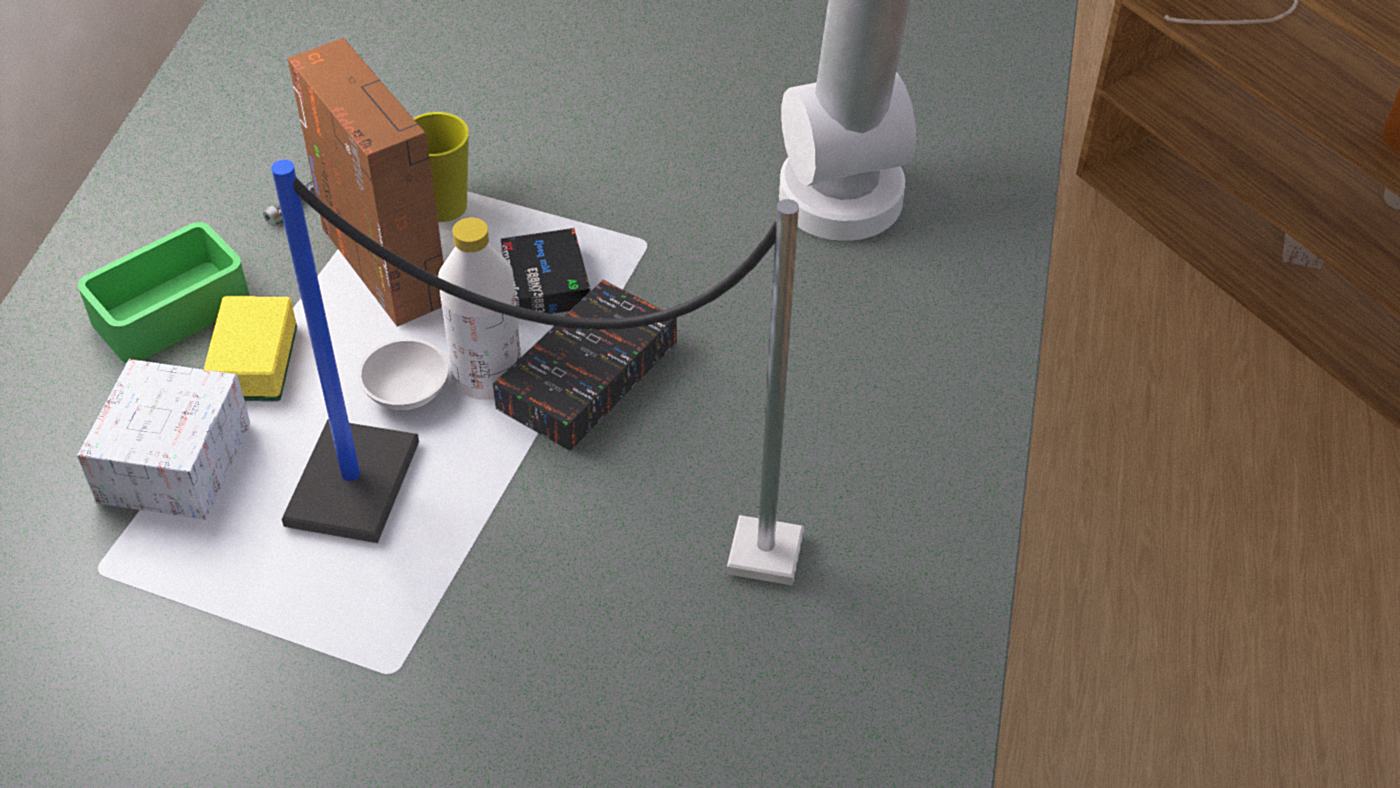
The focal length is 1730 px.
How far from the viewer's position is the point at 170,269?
1683 mm

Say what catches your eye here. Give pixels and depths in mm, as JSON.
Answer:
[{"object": "cup", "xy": [447, 162], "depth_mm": 1687}, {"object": "sponge", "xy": [254, 344], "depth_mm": 1583}]

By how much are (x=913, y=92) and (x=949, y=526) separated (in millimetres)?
599

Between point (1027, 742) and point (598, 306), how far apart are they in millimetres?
1034

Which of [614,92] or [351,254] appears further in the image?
[614,92]

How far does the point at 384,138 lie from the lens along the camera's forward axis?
150.9 centimetres

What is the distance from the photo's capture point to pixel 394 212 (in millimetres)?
1555

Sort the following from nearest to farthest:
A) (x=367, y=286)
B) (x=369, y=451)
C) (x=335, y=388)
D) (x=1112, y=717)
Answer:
(x=335, y=388)
(x=369, y=451)
(x=367, y=286)
(x=1112, y=717)

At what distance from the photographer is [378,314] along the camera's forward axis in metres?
1.665

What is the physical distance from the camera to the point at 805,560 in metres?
1.477

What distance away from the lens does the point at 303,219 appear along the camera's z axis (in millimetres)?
1286

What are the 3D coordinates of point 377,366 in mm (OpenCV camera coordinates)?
(-298, -25, 1600)

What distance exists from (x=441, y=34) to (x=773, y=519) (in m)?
0.817

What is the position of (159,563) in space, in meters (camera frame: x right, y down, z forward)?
(-0.458, 0.144, 1.467)

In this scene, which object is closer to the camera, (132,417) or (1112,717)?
(132,417)

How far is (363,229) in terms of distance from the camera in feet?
5.275

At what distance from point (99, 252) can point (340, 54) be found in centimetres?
34.3

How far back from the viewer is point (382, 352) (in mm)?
1601
